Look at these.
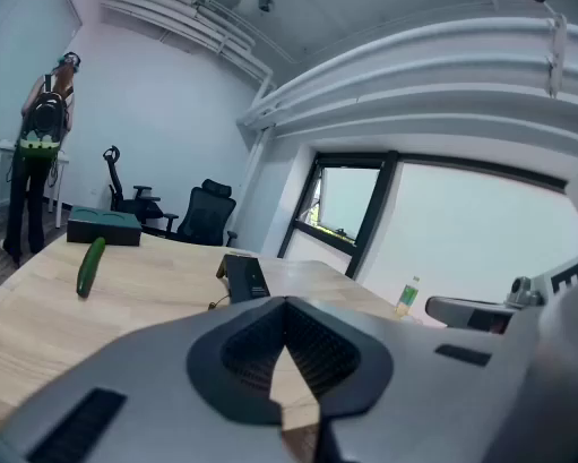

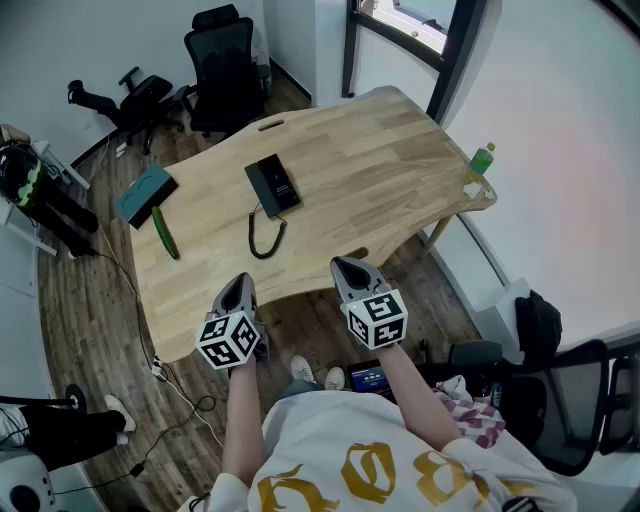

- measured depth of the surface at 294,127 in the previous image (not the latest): 1.86 m
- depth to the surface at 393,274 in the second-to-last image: 1.16 m
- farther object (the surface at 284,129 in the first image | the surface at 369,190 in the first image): the surface at 284,129 in the first image
